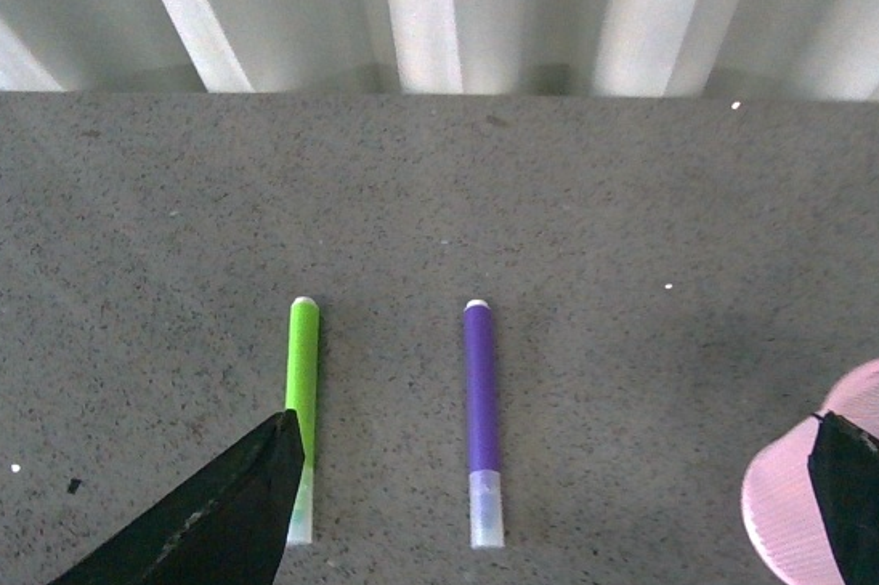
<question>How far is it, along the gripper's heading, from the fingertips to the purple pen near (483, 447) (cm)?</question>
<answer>16.5 cm</answer>
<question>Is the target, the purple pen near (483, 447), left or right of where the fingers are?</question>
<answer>Left</answer>
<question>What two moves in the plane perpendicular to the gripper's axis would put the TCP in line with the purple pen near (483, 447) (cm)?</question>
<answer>Left 1.3 cm / down 15.3 cm</answer>
